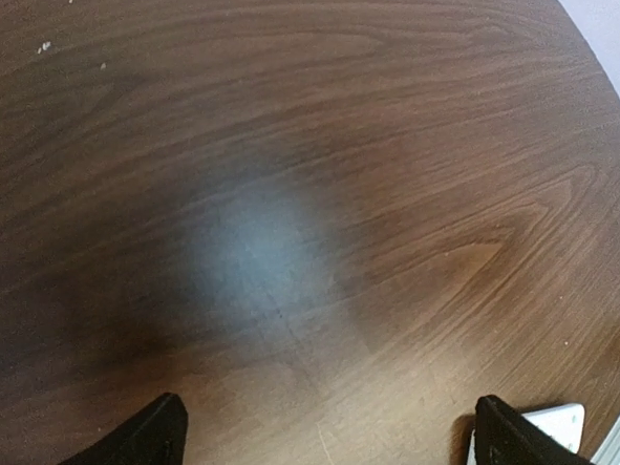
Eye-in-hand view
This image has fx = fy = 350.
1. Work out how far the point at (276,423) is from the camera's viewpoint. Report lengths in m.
Approx. 0.173 metres.
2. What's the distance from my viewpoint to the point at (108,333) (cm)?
Approx. 16.0 centimetres.
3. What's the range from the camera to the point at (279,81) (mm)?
Approx. 219 millimetres.
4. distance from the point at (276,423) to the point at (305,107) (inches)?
Approx. 7.5 inches.
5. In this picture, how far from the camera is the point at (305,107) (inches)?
Approx. 8.7 inches.
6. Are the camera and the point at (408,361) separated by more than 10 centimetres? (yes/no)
Yes.
